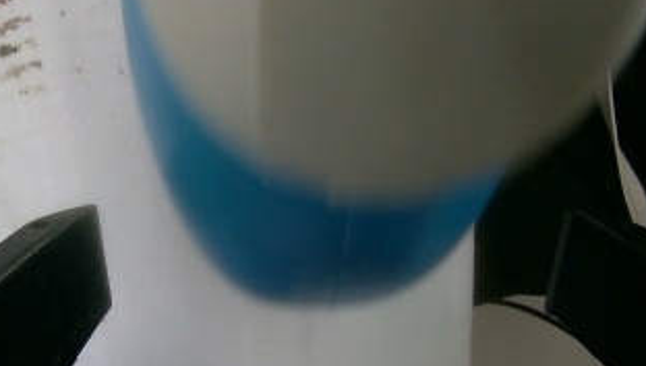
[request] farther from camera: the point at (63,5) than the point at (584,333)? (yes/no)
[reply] Yes
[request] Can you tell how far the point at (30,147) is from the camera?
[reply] The camera is separated from the point at (30,147) by 9.1 inches.
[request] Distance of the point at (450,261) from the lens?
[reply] Measured from the camera, the point at (450,261) is 10.4 inches away.
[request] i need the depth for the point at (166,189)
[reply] The distance between the lens and the point at (166,189) is 9.5 inches.
